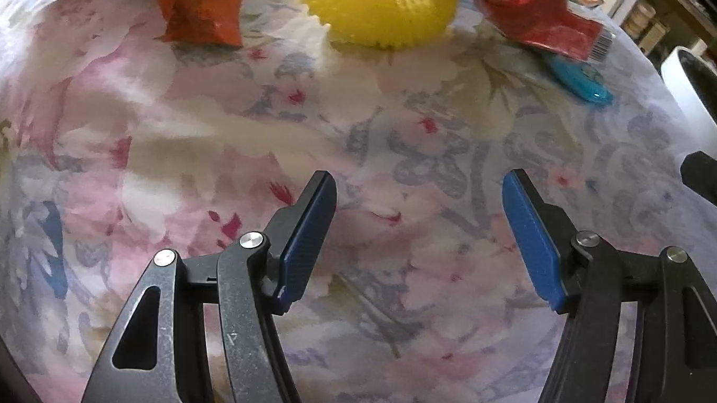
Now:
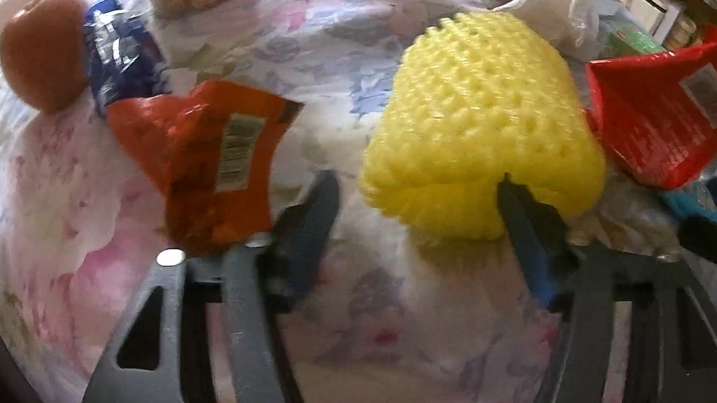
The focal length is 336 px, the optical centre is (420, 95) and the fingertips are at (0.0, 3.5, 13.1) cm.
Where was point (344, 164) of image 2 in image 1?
[292, 3]
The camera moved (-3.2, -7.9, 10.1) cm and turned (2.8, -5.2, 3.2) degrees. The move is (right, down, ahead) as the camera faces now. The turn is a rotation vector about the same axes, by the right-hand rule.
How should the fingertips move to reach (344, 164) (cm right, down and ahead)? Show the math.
Match in image 1: (292, 3)
Lens distortion: too large to triangulate
Depth by eye ≈ 14.0 cm
Right of the camera = (x − centre x) × depth ÷ focal length = (344 − 420) × 14.0 ÷ 336 = -3.2 cm
Down from the camera = (y − centre y) × depth ÷ focal length = (164 − 95) × 14.0 ÷ 336 = 2.9 cm
From the fingertips = (right, down, depth) − fingertips = (-3.2, 2.9, 14.0) − (0.0, 3.5, 13.1) = (-3.2, -0.6, 0.9) cm
If I closed now, would that point be between the fingertips? maybe
